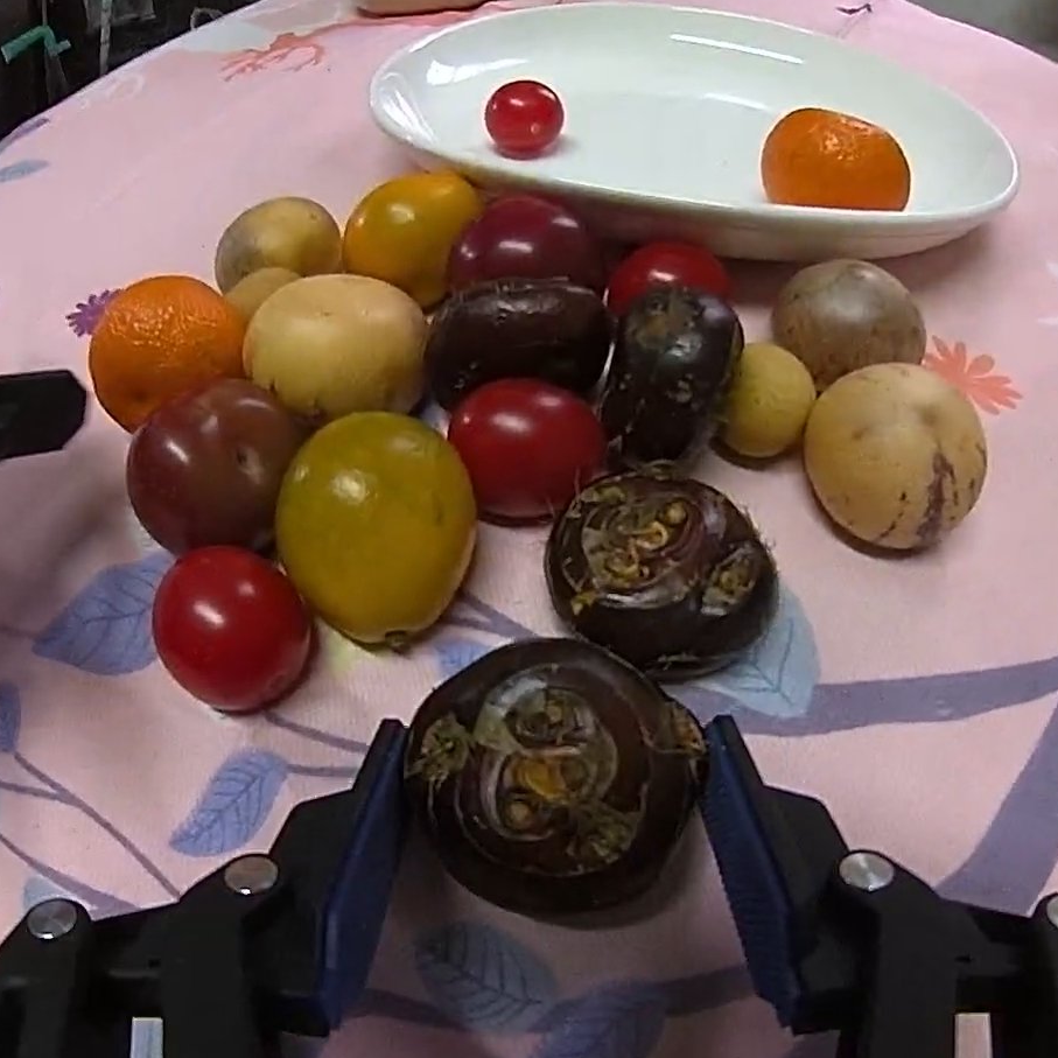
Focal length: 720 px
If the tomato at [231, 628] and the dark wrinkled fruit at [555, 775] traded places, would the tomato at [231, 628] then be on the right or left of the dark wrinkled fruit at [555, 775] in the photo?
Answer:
Right
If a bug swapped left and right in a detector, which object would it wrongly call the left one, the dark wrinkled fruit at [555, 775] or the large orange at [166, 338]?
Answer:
The dark wrinkled fruit
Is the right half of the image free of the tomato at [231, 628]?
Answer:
Yes
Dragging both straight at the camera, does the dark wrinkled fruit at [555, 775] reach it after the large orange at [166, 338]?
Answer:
No
